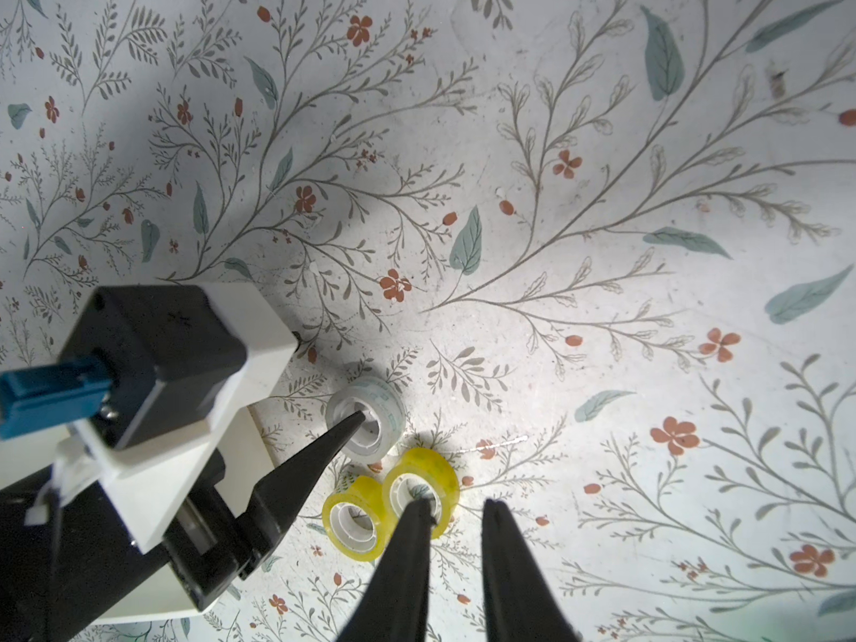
The tape roll at <423, 475> sits 0.12 metres from the gripper's fingertips.
